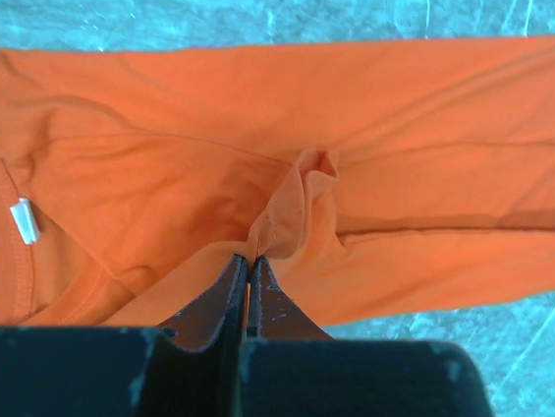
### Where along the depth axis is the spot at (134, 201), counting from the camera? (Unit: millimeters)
279mm

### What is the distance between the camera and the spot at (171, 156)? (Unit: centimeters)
27.9cm

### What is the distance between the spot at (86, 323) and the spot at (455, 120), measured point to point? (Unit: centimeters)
34.2cm

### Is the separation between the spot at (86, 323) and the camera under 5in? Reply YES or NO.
NO

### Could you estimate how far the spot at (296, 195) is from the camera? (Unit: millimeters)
188mm

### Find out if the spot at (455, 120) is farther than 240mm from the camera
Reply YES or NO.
YES

